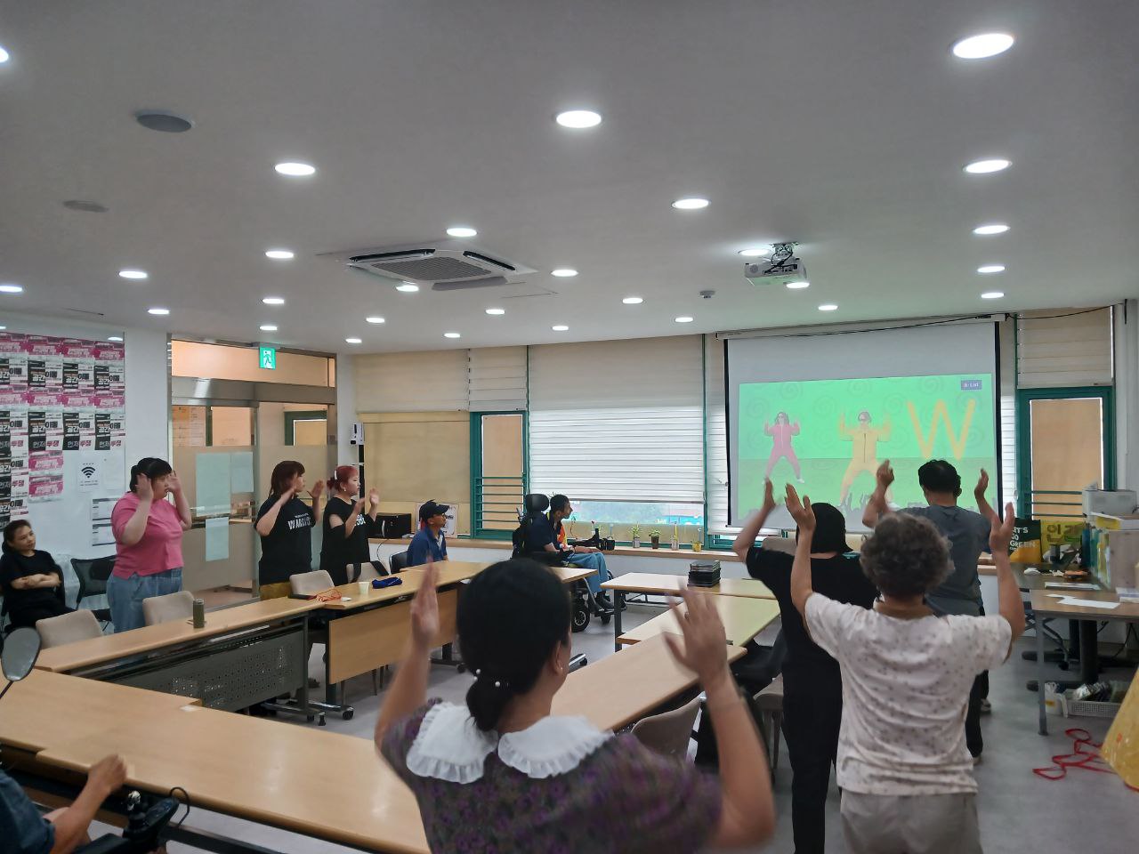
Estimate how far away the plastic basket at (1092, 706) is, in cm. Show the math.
Edge pixels: (1065, 704), (1118, 710)
True size ≈ 33.5 cm
Size in the image = sqrt((1118 - 1065)^2 + (710 - 704)^2) = 53 px
Focal length ≈ 830 px
Depth = focal length * true size / size in the image = 830 * 33.5 / 53 = 524.6 cm
